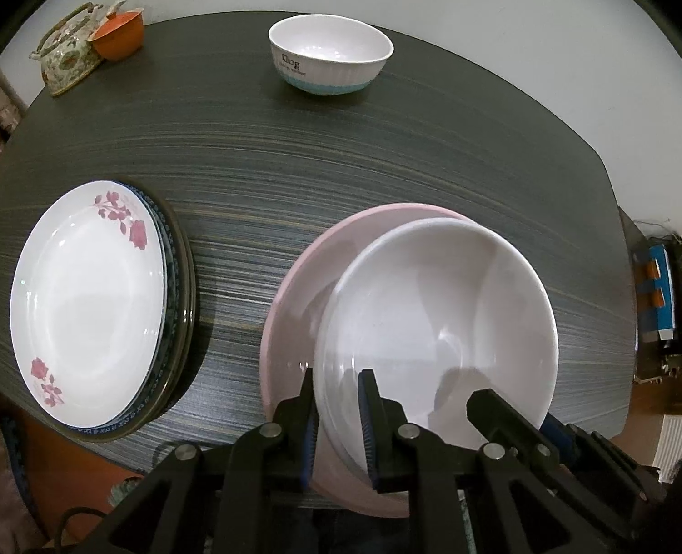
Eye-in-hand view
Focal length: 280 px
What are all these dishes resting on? A dark, streaked wood-grain tabletop
Which lies at the greater depth: the large white bowl at pixel [439, 316] or the spot at pixel [531, 345]? the large white bowl at pixel [439, 316]
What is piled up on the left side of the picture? A stack of plates
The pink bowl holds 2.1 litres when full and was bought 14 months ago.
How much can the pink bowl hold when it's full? 2.1 litres
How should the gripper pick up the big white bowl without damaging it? Gently, by its rim
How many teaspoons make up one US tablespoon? Three teaspoons
